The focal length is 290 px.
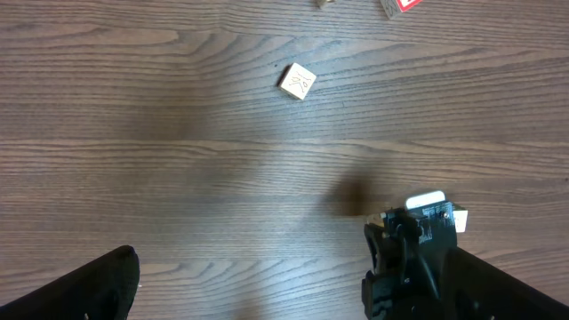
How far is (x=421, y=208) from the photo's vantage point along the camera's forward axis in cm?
24.9

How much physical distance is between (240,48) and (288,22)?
6.2cm

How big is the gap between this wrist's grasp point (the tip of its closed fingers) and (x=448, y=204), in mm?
215

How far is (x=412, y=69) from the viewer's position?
0.358m

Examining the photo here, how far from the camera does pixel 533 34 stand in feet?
1.202

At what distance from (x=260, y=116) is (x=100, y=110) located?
181 mm

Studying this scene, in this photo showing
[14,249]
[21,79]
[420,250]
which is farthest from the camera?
[14,249]

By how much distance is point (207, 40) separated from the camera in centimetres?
32.3

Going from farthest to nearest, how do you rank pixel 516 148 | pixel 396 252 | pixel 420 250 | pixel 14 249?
pixel 516 148
pixel 14 249
pixel 396 252
pixel 420 250

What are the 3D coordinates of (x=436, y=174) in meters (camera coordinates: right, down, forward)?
(0.205, 0.019, 0.391)

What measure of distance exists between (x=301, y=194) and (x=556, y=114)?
0.368m

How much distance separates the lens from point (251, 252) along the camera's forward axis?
383 mm

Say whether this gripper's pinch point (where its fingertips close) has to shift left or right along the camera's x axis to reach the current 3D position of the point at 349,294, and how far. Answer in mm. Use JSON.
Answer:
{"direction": "right", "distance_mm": 19}

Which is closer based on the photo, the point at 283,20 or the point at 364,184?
the point at 283,20

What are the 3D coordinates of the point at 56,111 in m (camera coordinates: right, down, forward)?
(-0.256, -0.055, 0.319)

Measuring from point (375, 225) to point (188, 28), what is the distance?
1.046 ft

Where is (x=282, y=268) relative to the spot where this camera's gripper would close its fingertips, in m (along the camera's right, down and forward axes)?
(-0.004, 0.113, 0.298)

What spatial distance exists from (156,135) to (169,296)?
0.704 ft

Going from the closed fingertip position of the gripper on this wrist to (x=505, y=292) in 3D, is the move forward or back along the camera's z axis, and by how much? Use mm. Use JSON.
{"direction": "back", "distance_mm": 29}

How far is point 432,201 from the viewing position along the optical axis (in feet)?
0.824

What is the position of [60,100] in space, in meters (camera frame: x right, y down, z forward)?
(-0.251, -0.067, 0.317)

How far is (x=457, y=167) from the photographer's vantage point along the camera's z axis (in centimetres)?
39.3

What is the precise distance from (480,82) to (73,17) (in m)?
0.486

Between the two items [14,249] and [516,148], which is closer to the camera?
[14,249]

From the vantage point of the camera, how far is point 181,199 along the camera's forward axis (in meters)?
0.357

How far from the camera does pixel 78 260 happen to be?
14.03 inches

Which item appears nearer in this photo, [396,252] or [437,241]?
[437,241]
